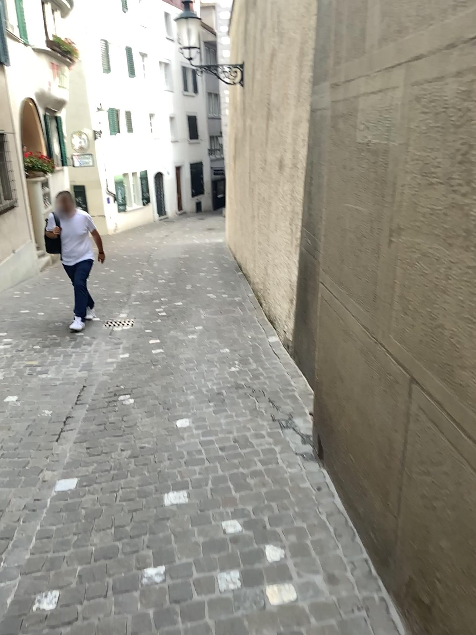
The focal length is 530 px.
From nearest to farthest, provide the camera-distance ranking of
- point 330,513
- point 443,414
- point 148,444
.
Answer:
1. point 443,414
2. point 330,513
3. point 148,444

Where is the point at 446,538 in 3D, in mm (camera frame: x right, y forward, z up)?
(555, 1396, -604)

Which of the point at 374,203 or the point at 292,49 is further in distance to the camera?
the point at 292,49

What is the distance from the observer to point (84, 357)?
4941 millimetres

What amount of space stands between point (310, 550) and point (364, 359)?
804mm

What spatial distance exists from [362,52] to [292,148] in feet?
7.80

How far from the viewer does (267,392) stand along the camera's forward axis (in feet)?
12.4

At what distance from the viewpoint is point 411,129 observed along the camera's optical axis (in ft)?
4.98

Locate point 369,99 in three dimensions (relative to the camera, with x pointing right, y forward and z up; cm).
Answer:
(46, 184, 74)

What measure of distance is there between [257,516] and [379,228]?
1379mm

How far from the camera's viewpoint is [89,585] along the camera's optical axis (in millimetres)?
2020

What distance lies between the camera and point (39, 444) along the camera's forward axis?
10.6ft

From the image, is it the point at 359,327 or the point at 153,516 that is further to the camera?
the point at 153,516

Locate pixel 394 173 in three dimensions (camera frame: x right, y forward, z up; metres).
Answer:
(0.49, 1.65, 0.43)

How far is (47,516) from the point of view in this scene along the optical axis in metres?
2.49

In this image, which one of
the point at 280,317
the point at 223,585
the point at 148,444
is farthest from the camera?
the point at 280,317

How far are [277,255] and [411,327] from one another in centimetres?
335

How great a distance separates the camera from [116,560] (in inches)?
84.4

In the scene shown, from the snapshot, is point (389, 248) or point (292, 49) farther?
point (292, 49)

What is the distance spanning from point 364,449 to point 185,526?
87cm

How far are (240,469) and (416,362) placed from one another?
148cm

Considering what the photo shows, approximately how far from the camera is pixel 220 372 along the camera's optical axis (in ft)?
14.0

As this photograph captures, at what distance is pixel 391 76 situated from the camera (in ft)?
5.39
